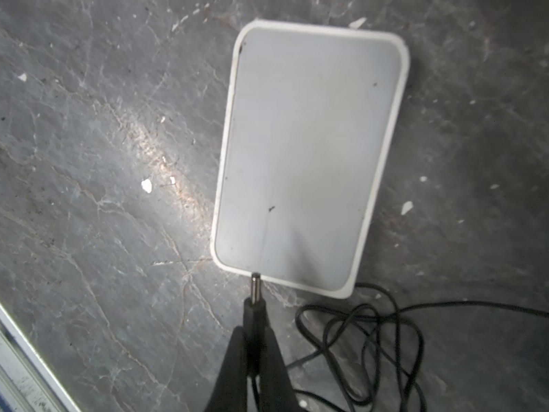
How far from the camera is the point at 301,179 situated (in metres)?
0.102

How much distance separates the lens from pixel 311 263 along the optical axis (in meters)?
0.107

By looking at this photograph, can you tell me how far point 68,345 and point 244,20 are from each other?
0.230 metres

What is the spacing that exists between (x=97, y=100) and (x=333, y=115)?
13.2 centimetres

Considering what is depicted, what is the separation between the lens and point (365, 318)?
0.432 ft

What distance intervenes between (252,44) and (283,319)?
0.132 metres

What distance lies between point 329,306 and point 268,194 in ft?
0.239

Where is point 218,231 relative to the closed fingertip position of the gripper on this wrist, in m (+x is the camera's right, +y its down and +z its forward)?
(-0.019, -0.039, 0.014)

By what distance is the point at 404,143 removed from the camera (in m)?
0.117

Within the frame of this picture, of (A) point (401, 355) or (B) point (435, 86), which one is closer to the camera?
(B) point (435, 86)

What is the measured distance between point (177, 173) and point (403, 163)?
0.119 metres

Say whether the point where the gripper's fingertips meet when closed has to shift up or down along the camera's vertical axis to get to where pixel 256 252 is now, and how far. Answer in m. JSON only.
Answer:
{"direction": "up", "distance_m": 0.030}

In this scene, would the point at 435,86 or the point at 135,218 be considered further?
the point at 135,218

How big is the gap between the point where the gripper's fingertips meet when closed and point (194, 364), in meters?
0.083

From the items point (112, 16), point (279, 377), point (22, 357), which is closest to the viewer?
point (279, 377)

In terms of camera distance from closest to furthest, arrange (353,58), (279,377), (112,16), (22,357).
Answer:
(279,377), (353,58), (112,16), (22,357)

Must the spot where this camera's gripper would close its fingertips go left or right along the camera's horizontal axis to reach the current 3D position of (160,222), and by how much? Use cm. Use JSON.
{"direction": "left", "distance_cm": 6.1}

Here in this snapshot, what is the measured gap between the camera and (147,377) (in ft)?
0.501

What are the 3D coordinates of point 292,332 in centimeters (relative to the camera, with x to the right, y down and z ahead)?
(1.0, 7.0, 13.7)

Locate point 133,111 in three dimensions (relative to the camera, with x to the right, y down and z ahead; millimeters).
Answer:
(-81, -50, 125)

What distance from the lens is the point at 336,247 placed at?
10.5 cm

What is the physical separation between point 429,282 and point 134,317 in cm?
17.7

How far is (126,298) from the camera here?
0.144m

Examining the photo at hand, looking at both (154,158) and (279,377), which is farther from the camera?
(154,158)

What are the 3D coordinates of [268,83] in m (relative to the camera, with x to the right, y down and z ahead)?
(-0.003, -0.048, 0.096)

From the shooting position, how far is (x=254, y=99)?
0.098 m

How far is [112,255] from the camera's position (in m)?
0.140
